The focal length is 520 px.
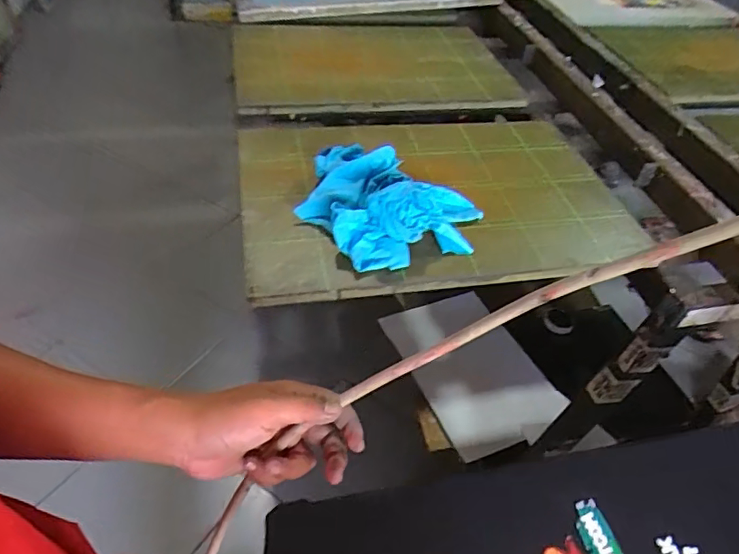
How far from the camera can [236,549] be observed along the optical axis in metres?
1.261

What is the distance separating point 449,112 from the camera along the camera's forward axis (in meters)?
1.033

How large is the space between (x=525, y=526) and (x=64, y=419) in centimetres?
39.1

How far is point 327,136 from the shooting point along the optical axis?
924 mm

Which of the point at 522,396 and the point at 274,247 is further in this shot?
the point at 522,396

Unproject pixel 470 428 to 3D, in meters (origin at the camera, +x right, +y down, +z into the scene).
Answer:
(0.244, 0.368, 1.254)

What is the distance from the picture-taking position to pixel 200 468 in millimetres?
375

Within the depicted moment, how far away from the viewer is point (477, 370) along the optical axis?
1347 mm

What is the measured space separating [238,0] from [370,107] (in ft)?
1.679

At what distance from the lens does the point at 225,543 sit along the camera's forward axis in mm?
1263

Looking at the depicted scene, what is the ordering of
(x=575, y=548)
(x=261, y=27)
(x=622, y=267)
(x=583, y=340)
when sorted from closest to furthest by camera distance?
(x=622, y=267) < (x=575, y=548) < (x=261, y=27) < (x=583, y=340)

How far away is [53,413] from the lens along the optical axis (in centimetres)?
36.6

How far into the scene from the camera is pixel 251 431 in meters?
0.357

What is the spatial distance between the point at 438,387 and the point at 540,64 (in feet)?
2.619

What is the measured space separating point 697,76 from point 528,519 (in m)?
1.233

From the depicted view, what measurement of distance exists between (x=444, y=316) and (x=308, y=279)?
0.890 metres

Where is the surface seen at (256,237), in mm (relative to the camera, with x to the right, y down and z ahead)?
(-153, -54, 713)

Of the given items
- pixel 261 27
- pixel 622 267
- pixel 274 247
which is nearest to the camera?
pixel 622 267

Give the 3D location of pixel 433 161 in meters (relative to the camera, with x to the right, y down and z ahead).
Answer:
(0.107, -0.192, 0.862)

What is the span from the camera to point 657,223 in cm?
80.3

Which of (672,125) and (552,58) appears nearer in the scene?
(672,125)

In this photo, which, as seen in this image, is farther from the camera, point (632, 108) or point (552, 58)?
point (552, 58)

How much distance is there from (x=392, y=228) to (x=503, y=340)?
2.629 ft
